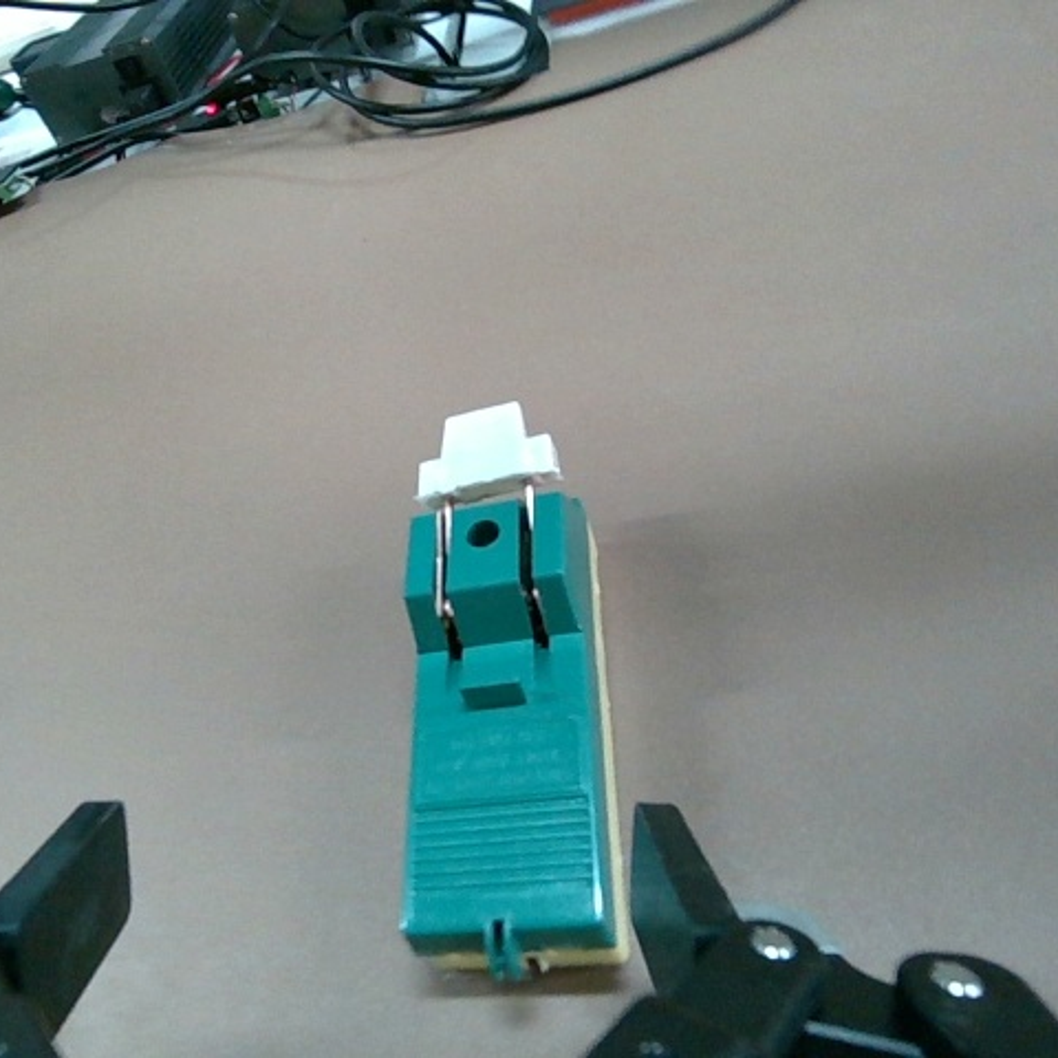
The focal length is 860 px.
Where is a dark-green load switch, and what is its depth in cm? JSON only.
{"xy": [516, 893], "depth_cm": 17.3}
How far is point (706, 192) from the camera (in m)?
0.36
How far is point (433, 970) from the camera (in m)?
0.20
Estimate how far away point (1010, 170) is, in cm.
31.3
